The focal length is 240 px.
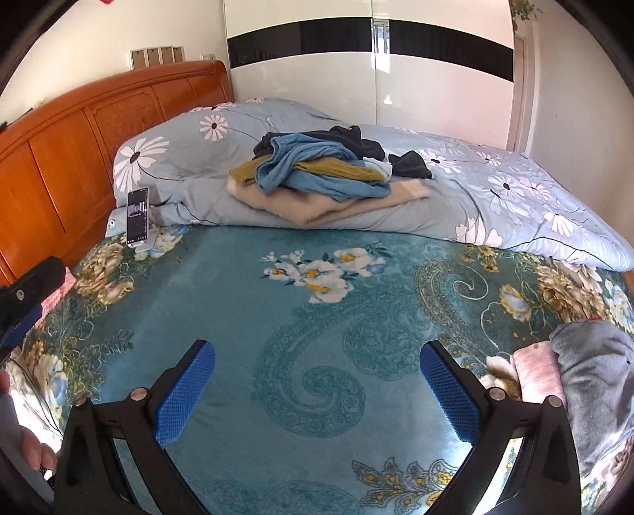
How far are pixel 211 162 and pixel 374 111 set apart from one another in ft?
3.74

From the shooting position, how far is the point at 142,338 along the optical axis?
1.094 feet

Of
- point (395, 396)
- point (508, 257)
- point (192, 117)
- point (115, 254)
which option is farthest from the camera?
point (192, 117)

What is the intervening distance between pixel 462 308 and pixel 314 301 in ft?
0.79

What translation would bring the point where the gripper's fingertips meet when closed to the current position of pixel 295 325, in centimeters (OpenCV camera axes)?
(-3.5, 4.1, 22.0)

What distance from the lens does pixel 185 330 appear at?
34.7cm

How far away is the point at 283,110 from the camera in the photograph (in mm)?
1034

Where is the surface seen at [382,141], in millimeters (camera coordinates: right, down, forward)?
(287, -583, 946)

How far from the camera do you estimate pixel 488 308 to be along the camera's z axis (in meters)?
0.32

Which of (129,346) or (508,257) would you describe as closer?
(129,346)

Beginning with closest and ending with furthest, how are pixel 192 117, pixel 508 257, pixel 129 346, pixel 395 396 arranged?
pixel 395 396
pixel 129 346
pixel 508 257
pixel 192 117

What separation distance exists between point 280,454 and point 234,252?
0.39m

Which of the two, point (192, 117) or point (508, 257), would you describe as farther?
point (192, 117)

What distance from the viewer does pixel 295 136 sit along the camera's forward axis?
0.49 m

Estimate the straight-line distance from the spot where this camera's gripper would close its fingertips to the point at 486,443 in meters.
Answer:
0.10

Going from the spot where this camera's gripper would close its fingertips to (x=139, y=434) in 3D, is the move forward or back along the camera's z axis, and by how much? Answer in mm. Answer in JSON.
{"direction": "back", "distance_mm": 85}

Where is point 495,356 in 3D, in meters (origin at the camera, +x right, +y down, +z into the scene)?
(0.251, 0.120, 0.262)

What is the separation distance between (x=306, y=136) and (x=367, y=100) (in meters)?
1.13

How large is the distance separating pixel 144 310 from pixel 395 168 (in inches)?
26.90

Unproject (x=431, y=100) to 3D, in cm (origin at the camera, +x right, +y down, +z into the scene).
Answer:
(71.8, -109.1, 113.1)

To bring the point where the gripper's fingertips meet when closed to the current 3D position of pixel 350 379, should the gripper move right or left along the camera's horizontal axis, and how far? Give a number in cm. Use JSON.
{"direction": "right", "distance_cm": 3.8}

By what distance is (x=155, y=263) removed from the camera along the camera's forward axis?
487mm

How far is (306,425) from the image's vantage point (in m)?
0.24

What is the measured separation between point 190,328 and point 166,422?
13.23 inches

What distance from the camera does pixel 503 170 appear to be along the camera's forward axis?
2.360 feet

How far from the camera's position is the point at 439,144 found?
0.92 m

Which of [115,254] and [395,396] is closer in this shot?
[395,396]
